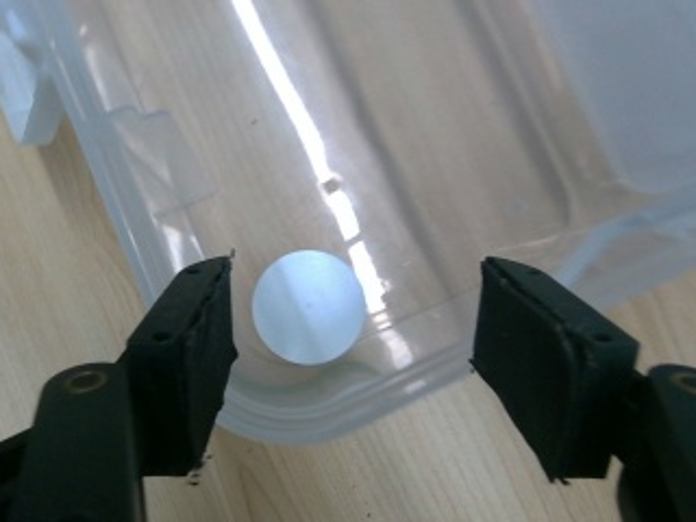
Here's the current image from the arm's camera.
**How far from the camera would you say the spot at [503, 44] is? (Unit: m) Tell me briefly.**
It's 0.246 metres away.

**How far does the camera sit from the spot at [429, 157]? (Unit: m) Tell me briefly.**
Roughly 0.234 metres from the viewpoint.

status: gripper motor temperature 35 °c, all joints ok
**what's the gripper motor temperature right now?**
35 °c

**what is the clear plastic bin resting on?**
it's resting on a light wood-grain surface.

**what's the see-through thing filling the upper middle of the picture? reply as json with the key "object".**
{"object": "clear plastic bin"}

**how far away is the small white round ball at [307, 305] from the camera in this shot
(Unit: m) Tell me briefly.**
0.161 metres.

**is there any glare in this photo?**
yes, there's a bright streak of reflected light on the shiny plastic.

